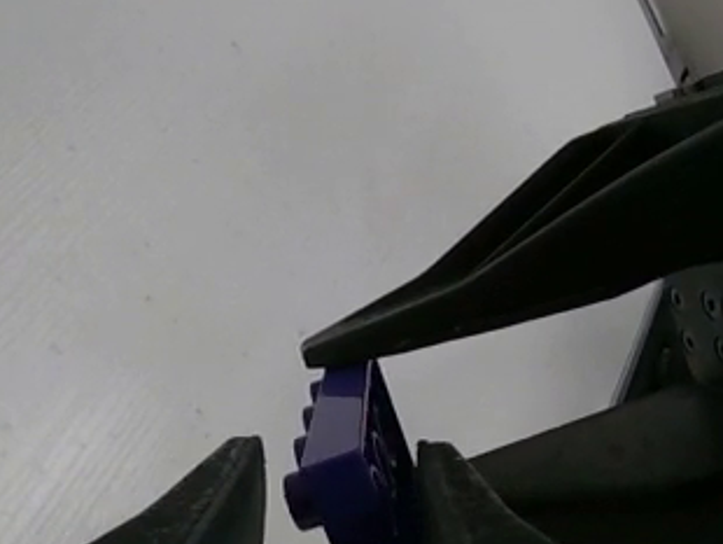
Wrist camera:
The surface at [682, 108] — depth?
15.5 centimetres.
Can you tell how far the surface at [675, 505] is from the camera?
14.2 centimetres.
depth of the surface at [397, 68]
49.6 centimetres.
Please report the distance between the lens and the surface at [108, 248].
35.4 centimetres.
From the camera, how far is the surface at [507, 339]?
54.3 centimetres.
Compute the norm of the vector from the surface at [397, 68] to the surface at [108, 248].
20.8 centimetres.
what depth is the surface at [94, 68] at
36.0 centimetres.
